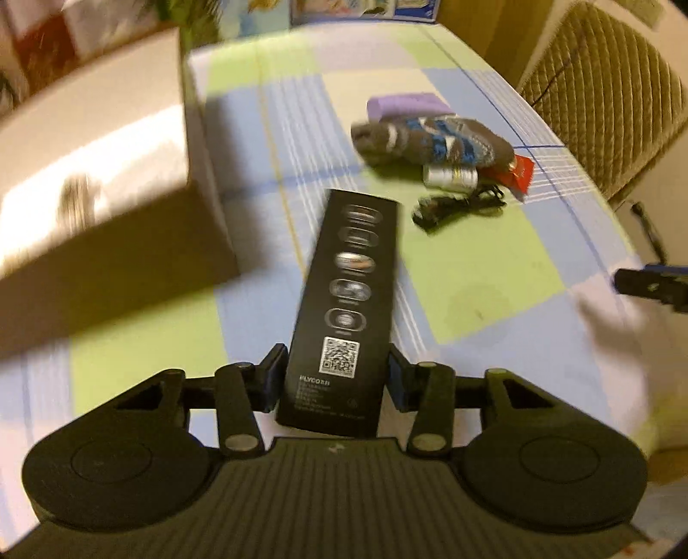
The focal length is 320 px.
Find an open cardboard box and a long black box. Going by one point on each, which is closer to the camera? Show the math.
Open cardboard box: pixel (99, 172), depth ≈ 27.3 cm
Long black box: pixel (350, 297), depth ≈ 14.1 cm
Comparison: 14.1 < 27.3
Closer: long black box
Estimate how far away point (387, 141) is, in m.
0.236
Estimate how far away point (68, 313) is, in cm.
16.4
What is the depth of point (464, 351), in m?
0.222
